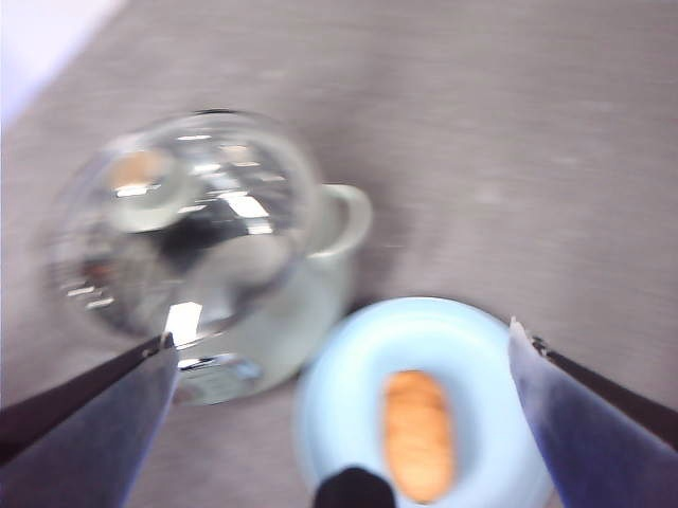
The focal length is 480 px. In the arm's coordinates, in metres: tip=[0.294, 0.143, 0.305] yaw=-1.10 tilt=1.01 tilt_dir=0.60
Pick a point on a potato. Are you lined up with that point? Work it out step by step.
Potato: at (417, 432)
Going straight down, the gripper lands at: (417, 506)
Offset right in the picture: about 0.019 m
Offset up in the picture: about -0.035 m (measured parallel to the ground, though from here the point appears above the landing spot)
Picture right, in the arm's axes = (cos(yaw), sin(yaw)) = (cos(-1.10), sin(-1.10)) = (0.454, -0.891)
Picture up, in the arm's axes = (-sin(yaw), cos(yaw)) = (0.891, 0.454)
Move = offset right * picture right + offset up * picture up = 0.019 * (0.454, -0.891) + (-0.035) * (0.891, 0.454) = (-0.023, -0.033) m
Goal = tip + move = (0.294, 0.143) + (-0.023, -0.033) = (0.271, 0.110) m
Length of the move = sqrt((-0.023)^2 + (-0.033)^2) = 0.040 m
Lined up (within 0.02 m)? 0.040 >= 0.02, so no
